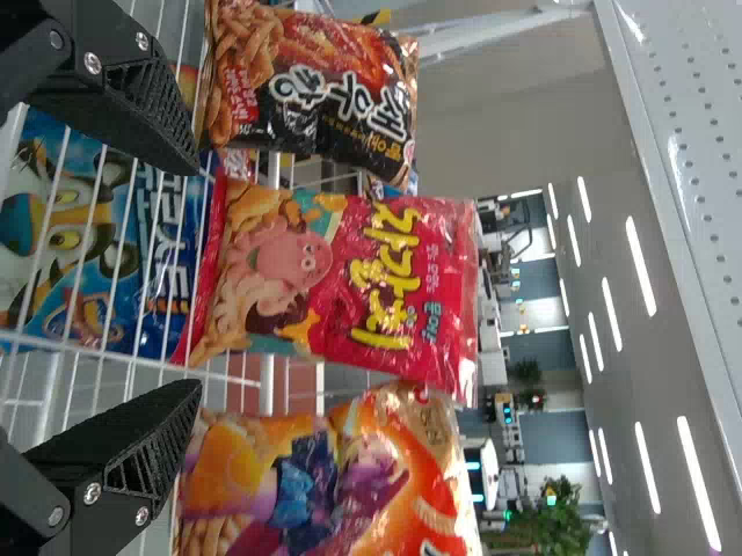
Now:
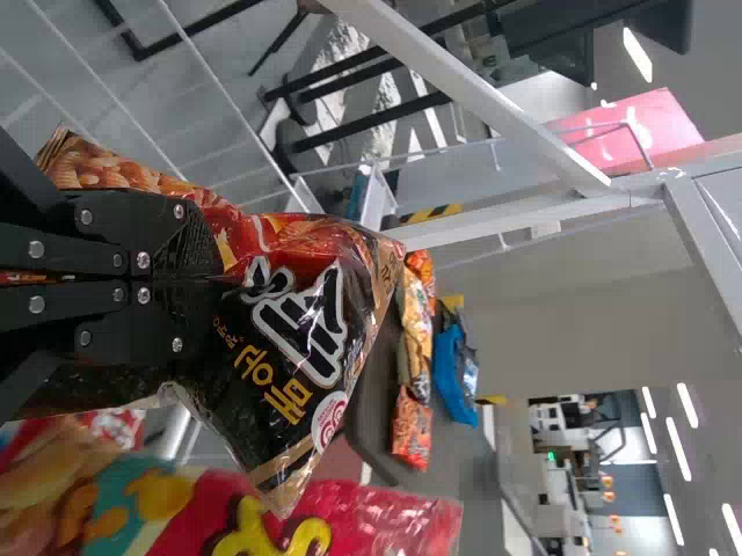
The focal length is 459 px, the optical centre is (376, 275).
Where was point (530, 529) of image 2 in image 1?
hidden
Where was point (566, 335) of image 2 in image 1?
[492, 142]
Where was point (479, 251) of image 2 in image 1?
hidden
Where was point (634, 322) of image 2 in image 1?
[550, 125]
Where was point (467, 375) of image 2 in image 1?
[409, 183]
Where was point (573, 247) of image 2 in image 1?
[501, 55]
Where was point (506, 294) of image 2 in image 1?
[439, 106]
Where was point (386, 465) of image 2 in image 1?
hidden
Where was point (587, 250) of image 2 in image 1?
[513, 58]
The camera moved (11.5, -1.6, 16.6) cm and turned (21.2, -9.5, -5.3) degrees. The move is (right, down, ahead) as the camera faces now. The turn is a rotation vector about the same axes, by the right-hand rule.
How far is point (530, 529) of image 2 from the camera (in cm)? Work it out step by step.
Match in image 1: hidden, so can't triangulate
Estimated depth: about 592.1 cm
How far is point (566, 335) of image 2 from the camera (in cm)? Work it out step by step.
Match in image 1: (492, 142)
Lens distortion: small
With the camera's turn undone = (492, 142) rotated by (-21.2, 9.5, 5.3) degrees = (577, 328)
Parallax in x = 577 - 566 = 11 px
Pixels from centre = 577 - 376 = 201 px
Depth = (focal length * move right - pixels from centre * move ahead) / parallax = (459 * 11.5 - 201 * 16.6) / 11 = (5278.5 - 3336.6) / 11 = 1941.9 / 11 = 176.5 cm
